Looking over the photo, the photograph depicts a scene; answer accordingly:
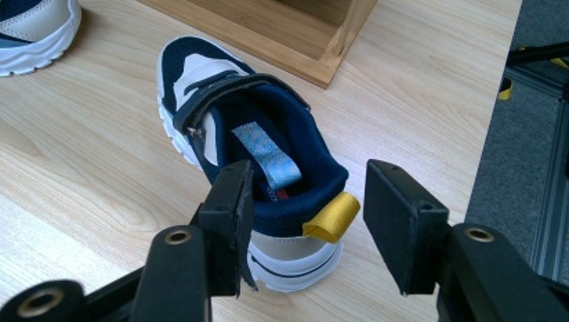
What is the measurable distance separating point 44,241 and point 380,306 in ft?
0.83

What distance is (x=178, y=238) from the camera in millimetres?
69

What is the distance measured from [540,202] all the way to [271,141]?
113.3cm

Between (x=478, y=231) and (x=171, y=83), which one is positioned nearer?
(x=478, y=231)

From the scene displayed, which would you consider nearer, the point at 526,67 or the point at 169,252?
the point at 169,252

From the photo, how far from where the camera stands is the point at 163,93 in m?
0.23

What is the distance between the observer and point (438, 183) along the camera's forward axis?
0.27m

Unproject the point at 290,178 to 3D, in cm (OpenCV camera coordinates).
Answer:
(0.4, 1.2, 19.4)

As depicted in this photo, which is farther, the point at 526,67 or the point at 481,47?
the point at 526,67

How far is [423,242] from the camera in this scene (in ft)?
0.24

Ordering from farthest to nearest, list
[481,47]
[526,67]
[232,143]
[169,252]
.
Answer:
[526,67] → [481,47] → [232,143] → [169,252]

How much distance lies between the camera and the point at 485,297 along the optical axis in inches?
2.01

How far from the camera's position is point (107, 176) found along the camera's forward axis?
244 mm

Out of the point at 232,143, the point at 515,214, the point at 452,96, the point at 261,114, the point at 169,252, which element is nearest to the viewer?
the point at 169,252

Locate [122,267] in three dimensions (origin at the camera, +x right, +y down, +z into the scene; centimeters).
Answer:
(-11.9, 7.8, 21.8)

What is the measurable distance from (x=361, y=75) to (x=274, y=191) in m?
0.18

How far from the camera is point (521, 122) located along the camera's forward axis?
42.37 inches

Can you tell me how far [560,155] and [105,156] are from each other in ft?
4.44

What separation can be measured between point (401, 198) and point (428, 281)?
0.072 feet

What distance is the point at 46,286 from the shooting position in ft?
0.18

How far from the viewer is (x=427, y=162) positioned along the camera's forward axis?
275mm

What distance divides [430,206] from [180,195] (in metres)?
0.21

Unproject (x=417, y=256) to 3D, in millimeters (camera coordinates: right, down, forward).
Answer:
(33, 23, 74)
